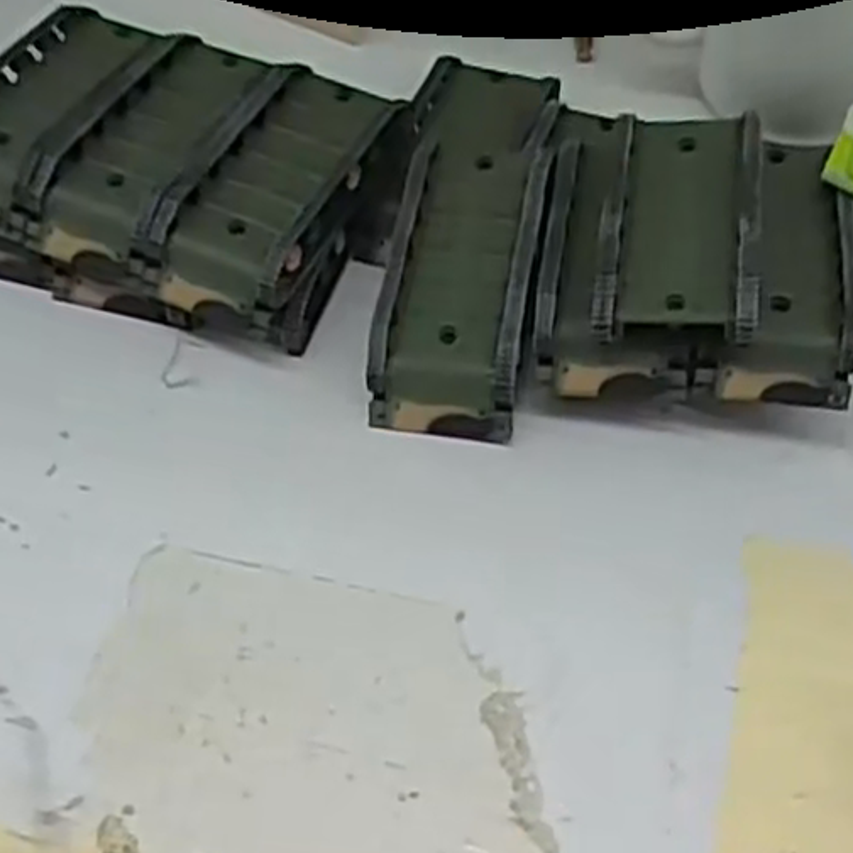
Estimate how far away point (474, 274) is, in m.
0.340
